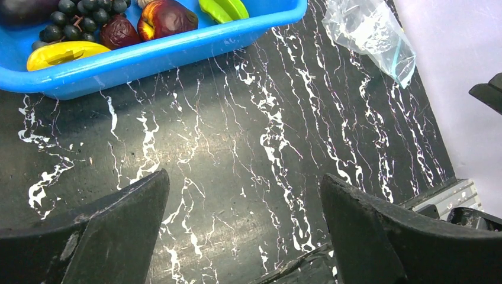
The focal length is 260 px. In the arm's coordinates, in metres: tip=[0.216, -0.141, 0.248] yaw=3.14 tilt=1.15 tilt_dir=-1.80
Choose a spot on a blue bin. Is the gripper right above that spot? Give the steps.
Blue bin: pixel (77, 78)
Where the gripper would land: (170, 191)
Offset right in the image ≈ -0.109 m
Offset up in the image ≈ 0.094 m
Image right, in the arm's axes = (cos(yaw), sin(yaw)) = (cos(3.14), sin(3.14)) = (-1.000, 0.002)
Image up, in the arm's axes = (-sin(yaw), cos(yaw)) = (-0.002, -1.000)
Move = offset right · image right + offset up · image up = -0.109 · (-1.000, 0.002) + 0.094 · (-0.002, -1.000) = (0.109, -0.094) m
New position = tip + move = (0.216, -0.141) + (0.109, -0.094) = (0.325, -0.235) m
Distance to move = √(0.109² + (-0.094)²) = 0.144 m
Lined up (within 0.02 m)? 0.144 ≥ 0.02, so no
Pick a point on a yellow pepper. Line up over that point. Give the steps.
Yellow pepper: pixel (61, 52)
Where the gripper would land: (170, 191)
Offset right in the image ≈ -0.140 m
Offset up in the image ≈ 0.150 m
Image right, in the arm's axes = (cos(yaw), sin(yaw)) = (cos(3.14), sin(3.14)) = (-1.000, 0.002)
Image up, in the arm's axes = (-sin(yaw), cos(yaw)) = (-0.002, -1.000)
Move = offset right · image right + offset up · image up = -0.140 · (-1.000, 0.002) + 0.150 · (-0.002, -1.000) = (0.140, -0.150) m
New position = tip + move = (0.216, -0.141) + (0.140, -0.150) = (0.356, -0.291) m
Distance to move = √(0.140² + (-0.150)²) = 0.205 m
Lined up before moving (within 0.02 m)? 0.205 ≥ 0.02, so no
